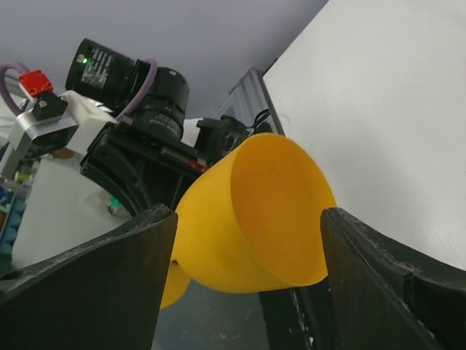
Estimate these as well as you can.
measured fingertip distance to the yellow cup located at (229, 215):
1 centimetre
